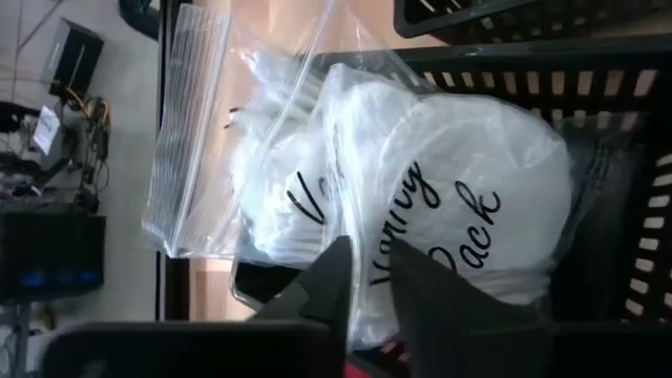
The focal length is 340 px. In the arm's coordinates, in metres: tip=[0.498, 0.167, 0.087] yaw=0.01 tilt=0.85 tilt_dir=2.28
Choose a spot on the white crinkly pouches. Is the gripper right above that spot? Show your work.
White crinkly pouches: at (441, 200)
Where the gripper would land: (370, 251)
Offset right in the image ≈ 0.023 m
Offset up in the image ≈ 0.015 m
Image right, in the arm's axes = (cos(yaw), sin(yaw)) = (cos(0.01), sin(0.01)) = (1.000, 0.010)
Image up, in the arm's axes = (-sin(yaw), cos(yaw)) = (-0.010, 1.000)
Move = offset right × image right + offset up × image up = 0.023 × (1.000, 0.010) + 0.015 × (-0.010, 1.000) = (0.023, 0.015) m
Goal = tip + move = (0.498, 0.167) + (0.023, 0.015) = (0.521, 0.182) m
Distance to move = √(0.023² + 0.015²) = 0.027 m
Lined up (within 0.02 m)? 0.027 ≥ 0.02, so no
